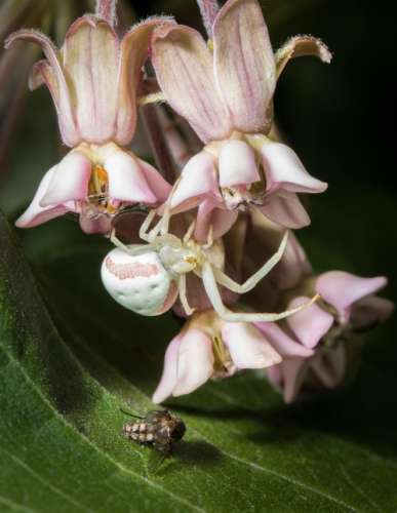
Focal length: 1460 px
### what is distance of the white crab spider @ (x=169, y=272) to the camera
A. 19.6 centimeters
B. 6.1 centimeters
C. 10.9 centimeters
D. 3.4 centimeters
C. 10.9 centimeters

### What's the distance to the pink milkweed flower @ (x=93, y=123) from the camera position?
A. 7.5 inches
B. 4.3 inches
B. 4.3 inches

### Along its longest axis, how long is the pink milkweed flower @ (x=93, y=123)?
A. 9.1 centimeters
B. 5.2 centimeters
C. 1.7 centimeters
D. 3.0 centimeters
C. 1.7 centimeters

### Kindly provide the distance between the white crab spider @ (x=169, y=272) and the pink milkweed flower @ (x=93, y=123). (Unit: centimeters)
1.2 centimeters

